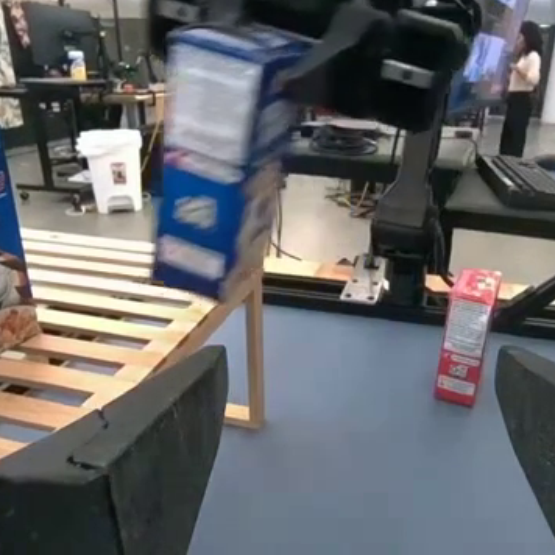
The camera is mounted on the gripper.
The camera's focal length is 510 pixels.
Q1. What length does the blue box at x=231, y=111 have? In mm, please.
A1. 122 mm

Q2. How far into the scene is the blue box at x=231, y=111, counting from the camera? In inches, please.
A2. 8.3 in

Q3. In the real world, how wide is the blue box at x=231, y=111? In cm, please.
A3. 5.6 cm

